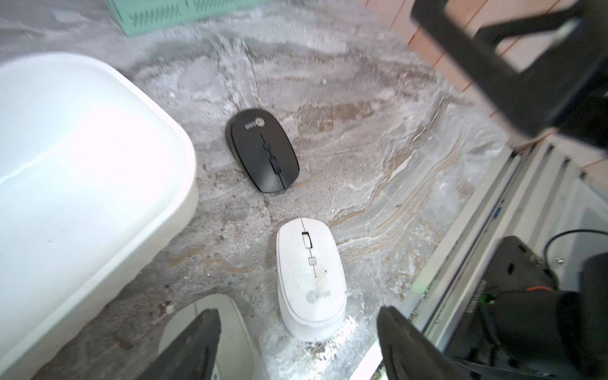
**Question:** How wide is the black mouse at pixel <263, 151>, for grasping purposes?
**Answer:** I'd say 57 millimeters.

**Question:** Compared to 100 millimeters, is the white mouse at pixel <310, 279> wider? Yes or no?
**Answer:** No.

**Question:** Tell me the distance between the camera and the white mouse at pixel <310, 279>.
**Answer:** The camera is 178 millimeters from the white mouse at pixel <310, 279>.

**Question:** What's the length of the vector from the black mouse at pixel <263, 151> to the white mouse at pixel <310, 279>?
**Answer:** It's about 120 millimeters.

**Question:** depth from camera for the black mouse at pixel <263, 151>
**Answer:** About 211 millimeters from the camera.

